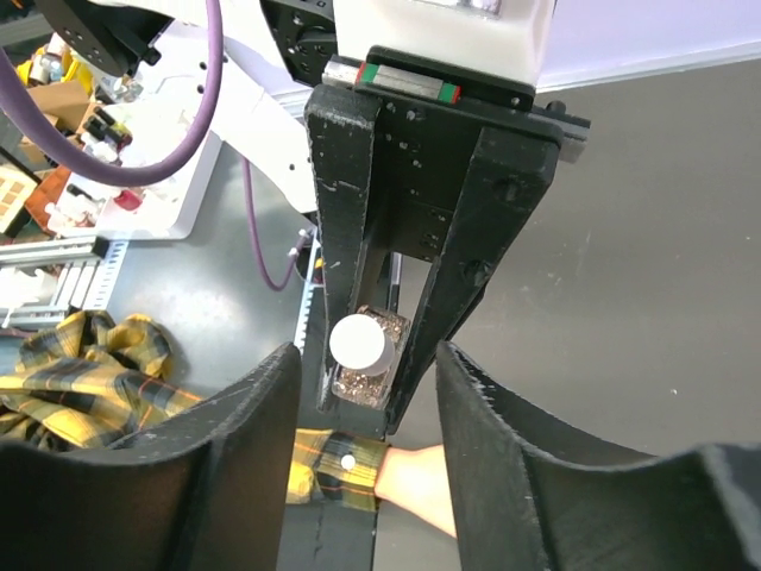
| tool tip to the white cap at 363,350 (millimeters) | 19 |
